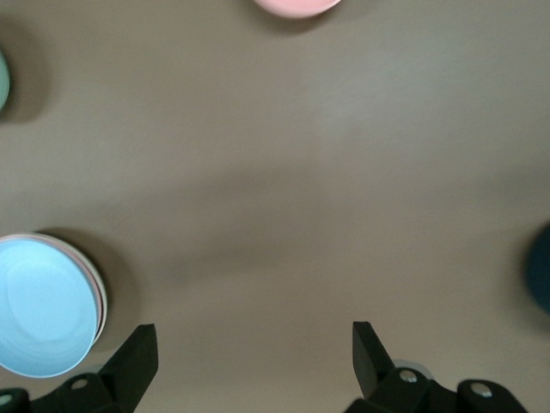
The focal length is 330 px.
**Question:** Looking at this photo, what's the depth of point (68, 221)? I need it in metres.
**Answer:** 0.469 metres.

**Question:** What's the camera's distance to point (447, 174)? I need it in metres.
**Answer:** 0.420 metres.

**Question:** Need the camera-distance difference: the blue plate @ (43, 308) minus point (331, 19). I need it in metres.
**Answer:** 0.082 metres.

